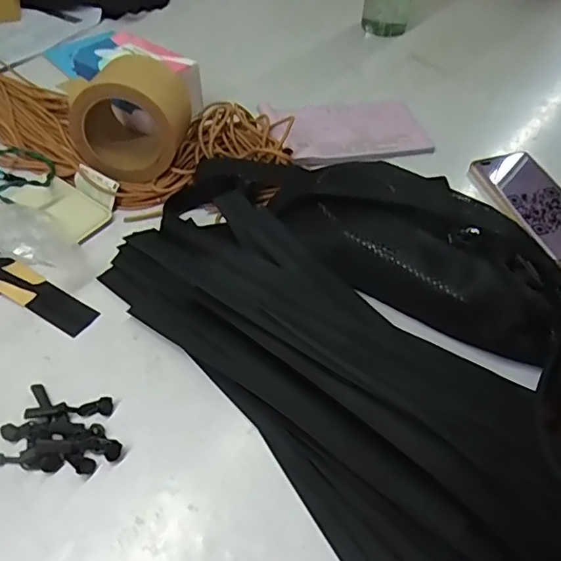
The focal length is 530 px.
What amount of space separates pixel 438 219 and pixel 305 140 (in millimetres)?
232

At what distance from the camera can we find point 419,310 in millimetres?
456

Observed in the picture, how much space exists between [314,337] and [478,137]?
0.496 meters

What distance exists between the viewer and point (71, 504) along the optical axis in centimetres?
35.1

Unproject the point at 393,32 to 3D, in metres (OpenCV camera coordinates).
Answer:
(0.176, -0.386, 0.817)

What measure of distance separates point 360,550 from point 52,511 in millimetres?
204

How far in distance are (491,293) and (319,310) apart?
5.52 inches

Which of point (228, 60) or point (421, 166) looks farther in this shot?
point (228, 60)

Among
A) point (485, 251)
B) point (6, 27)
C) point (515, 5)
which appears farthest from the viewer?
point (515, 5)

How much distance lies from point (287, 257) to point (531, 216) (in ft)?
0.867

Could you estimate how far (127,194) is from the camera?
1.717ft

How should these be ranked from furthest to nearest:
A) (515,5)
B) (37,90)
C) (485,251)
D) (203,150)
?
(515,5)
(37,90)
(203,150)
(485,251)

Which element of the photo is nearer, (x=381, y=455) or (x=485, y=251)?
(x=381, y=455)

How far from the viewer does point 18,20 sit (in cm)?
78.3

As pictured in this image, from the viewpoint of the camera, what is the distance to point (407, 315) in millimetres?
461

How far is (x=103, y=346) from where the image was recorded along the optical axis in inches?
17.00

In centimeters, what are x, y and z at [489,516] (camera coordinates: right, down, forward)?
(13.9, 15.7, 34.9)

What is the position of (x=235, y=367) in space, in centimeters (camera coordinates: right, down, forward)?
(-3.5, 6.8, 41.0)

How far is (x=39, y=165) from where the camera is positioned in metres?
0.556

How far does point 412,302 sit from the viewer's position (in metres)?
0.457

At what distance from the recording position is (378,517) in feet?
1.135

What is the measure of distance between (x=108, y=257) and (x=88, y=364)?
110mm
